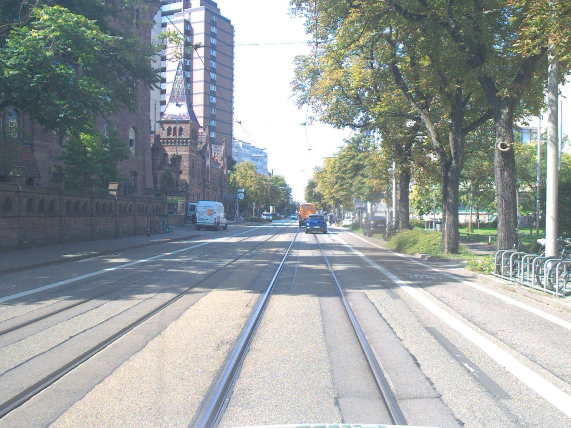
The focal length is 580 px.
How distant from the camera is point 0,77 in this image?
19527mm

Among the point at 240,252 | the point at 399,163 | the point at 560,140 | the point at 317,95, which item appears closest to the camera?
the point at 560,140

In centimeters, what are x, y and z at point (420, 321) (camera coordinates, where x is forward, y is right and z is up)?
(823, 195, -148)

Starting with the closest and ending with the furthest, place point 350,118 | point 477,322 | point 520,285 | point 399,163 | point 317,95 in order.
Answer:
point 477,322 < point 520,285 < point 317,95 < point 350,118 < point 399,163

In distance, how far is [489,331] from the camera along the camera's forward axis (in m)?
7.71

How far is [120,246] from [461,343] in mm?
20458

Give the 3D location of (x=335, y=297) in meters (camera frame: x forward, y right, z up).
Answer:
(10.64, 0.92, -1.48)

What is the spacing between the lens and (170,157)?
71.7 meters

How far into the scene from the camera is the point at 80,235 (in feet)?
87.5

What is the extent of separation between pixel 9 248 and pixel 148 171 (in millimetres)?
32806

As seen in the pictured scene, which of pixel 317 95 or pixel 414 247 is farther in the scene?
pixel 317 95

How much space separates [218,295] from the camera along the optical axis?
34.8 feet

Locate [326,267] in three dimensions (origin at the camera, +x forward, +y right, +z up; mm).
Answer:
(16335, 1153, -1455)

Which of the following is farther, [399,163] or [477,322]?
[399,163]

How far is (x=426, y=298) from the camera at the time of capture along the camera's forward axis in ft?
35.0

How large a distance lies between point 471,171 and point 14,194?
32.0m

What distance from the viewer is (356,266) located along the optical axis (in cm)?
1688

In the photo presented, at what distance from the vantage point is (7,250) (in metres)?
20.3

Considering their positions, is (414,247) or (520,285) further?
(414,247)

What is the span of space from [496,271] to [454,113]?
28.7 ft

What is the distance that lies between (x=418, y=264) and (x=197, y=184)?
58.4 m

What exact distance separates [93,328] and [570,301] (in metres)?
8.10

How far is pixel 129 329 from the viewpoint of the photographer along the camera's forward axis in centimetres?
769
